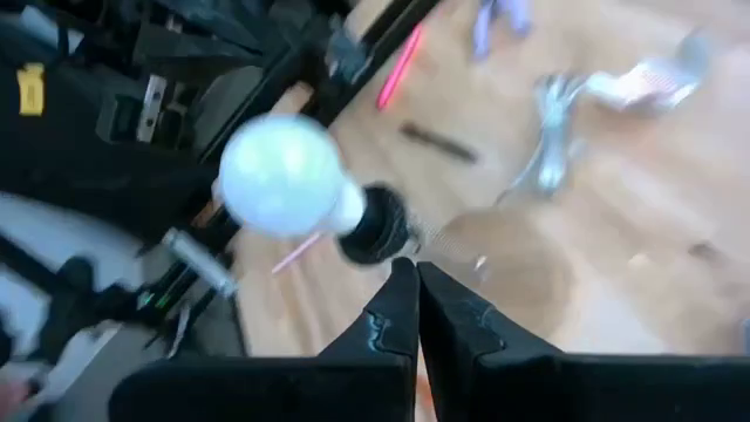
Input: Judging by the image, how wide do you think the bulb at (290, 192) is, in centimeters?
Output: 6.0
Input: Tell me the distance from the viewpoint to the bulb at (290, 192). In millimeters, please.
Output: 165
